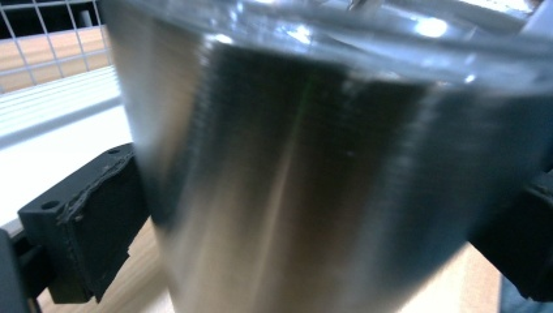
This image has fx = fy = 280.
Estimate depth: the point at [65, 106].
Looks like 256 mm.
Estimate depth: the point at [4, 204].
Looks like 176 mm.
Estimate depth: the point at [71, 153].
Looks like 215 mm.
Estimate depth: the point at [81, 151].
Looks like 217 mm.
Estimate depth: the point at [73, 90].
Looks like 277 mm.
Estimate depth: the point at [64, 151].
Looks like 214 mm.
